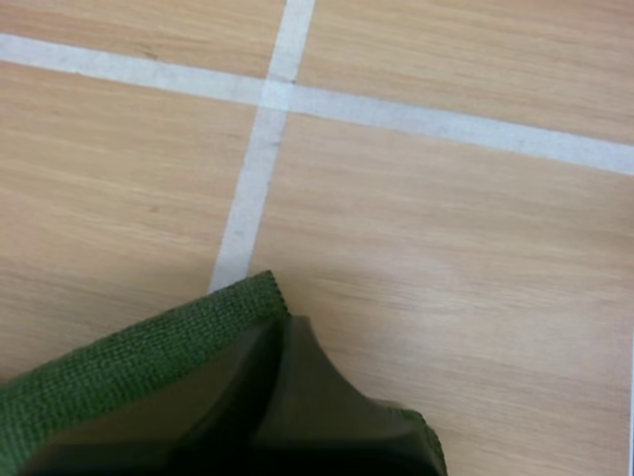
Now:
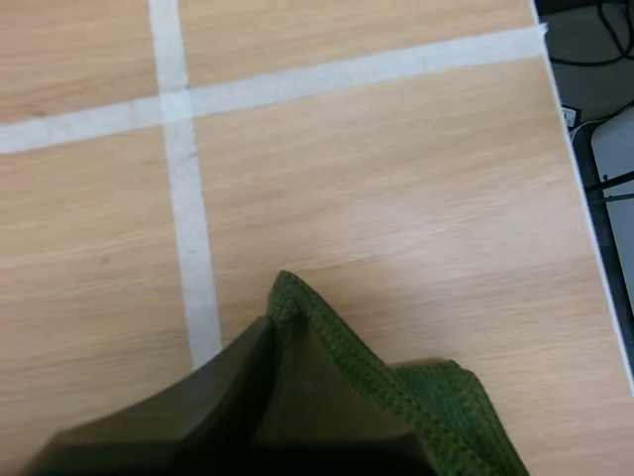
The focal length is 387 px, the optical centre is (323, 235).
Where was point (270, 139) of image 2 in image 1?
[352, 157]
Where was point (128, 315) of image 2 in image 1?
[154, 269]
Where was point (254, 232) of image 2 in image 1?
[303, 237]
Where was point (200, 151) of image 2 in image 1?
[282, 143]
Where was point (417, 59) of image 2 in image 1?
[515, 137]
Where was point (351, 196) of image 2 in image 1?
[407, 239]
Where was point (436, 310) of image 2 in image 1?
[450, 382]
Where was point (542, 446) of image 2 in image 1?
out of view
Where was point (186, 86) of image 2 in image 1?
[292, 81]
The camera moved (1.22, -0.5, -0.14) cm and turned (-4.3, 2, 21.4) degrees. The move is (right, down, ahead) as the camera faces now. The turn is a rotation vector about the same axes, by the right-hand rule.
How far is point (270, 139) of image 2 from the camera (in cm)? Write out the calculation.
Match in image 1: (352, 157)
Lens distortion: small
Corrected for the turn = (352, 157) rotated by (4.3, -2, -21.4) degrees = (303, 124)
Shift in x = 303 - 270 = 33 px
Pixels from centre = 303 - 323 = -20 px
Depth = (focal length × move right - pixels from centre × move ahead) / shift = (387 × 1.22 - (-20) × (-0.14)) / 33 = (472.14 - 2.8) / 33 = 469.34 / 33 = 14.2 cm
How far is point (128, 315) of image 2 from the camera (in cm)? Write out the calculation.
Match in image 1: (154, 269)
Lens distortion: small
Corrected for the turn = (154, 269) rotated by (4.3, -2, -21.4) degrees = (159, 303)
Shift in x = 159 - 128 = 31 px
Pixels from centre = 159 - 323 = -164 px
Depth = (focal length × move right - pixels from centre × move ahead) / shift = (387 × 1.22 - (-164) × (-0.14)) / 31 = (472.14 - 22.96) / 31 = 449.18 / 31 = 14.5 cm
